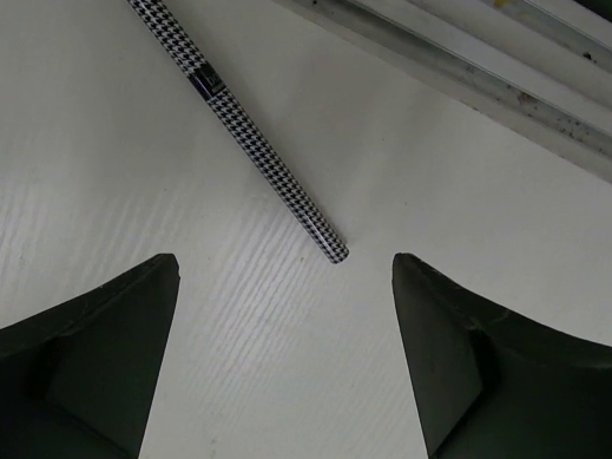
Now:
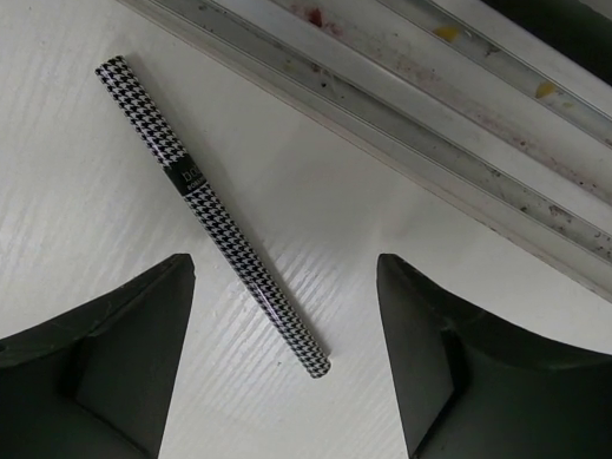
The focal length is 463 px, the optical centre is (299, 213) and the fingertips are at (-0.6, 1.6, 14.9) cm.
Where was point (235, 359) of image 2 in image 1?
[261, 261]
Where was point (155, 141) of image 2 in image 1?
[180, 48]
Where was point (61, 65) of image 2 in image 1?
out of view
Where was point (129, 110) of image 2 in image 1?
[155, 22]
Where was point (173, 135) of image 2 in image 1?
[195, 44]
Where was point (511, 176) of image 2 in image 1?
[484, 68]
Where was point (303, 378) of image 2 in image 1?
[325, 268]
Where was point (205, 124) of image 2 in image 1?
[222, 33]
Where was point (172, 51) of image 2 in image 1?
out of view
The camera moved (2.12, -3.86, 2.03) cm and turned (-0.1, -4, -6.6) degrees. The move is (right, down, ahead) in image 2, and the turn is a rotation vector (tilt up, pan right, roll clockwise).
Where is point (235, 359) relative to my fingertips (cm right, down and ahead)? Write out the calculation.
In image 1: (261, 261)
Lens distortion: small
Corrected for the turn = (261, 261) rotated by (0.1, 4, 6.6) degrees = (288, 257)
Disparity in y = 257 - 359 = -102 px
Pixels from centre = 257 - 213 = 44 px
Depth = (focal length * move down - pixels from centre * move ahead) / disparity = (463 * (-3.86) - 44 * 2.03) / (-102) = (-1787.18 - 89.32) / (-102) = -1876.5 / (-102) = 18.4 cm
Right of the camera = (x - centre x) * depth / focal length = (235 - 299) * 18.4 / 463 = -2.5 cm
Down from the camera = (y - centre y) * depth / focal length = (359 - 213) * 18.4 / 463 = 5.8 cm
From the fingertips = (right, down, depth) - fingertips = (-2.5, 5.8, 18.4) - (-0.6, 1.6, 14.9) = (-1.9, 4.2, 3.5) cm
Is that point where the fingertips would close? no
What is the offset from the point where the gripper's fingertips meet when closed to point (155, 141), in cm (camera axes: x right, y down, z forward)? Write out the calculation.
In image 1: (180, 48)
Lens distortion: small
Corrected for the turn = (180, 48) rotated by (0.1, 4, 6.6) degrees = (233, 39)
Disparity in y = 39 - 141 = -102 px
Pixels from centre = 39 - 213 = -174 px
Depth = (focal length * move down - pixels from centre * move ahead) / disparity = (463 * (-3.86) - (-174) * 2.03) / (-102) = (-1787.18 - (-353.22)) / (-102) = -1433.96 / (-102) = 14.1 cm
Right of the camera = (x - centre x) * depth / focal length = (155 - 299) * 14.1 / 463 = -4.4 cm
Down from the camera = (y - centre y) * depth / focal length = (141 - 213) * 14.1 / 463 = -2.2 cm
From the fingertips = (right, down, depth) - fingertips = (-4.4, -2.2, 14.1) - (-0.6, 1.6, 14.9) = (-3.8, -3.8, -0.8) cm
Is that point where the fingertips would close? no
